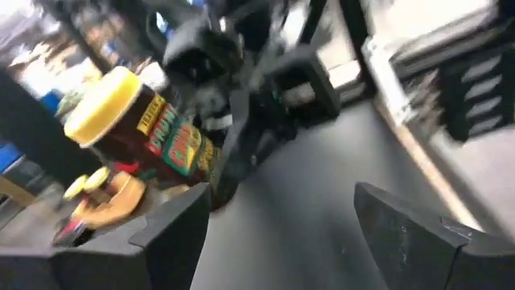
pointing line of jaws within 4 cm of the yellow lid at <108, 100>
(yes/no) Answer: no
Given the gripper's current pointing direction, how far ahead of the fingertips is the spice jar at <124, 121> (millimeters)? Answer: 30 mm
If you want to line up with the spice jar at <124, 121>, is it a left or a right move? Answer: left
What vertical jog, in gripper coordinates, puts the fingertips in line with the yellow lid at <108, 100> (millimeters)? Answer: up: 34 mm
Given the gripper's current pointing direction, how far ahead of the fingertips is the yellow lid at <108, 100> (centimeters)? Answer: 3.0 cm
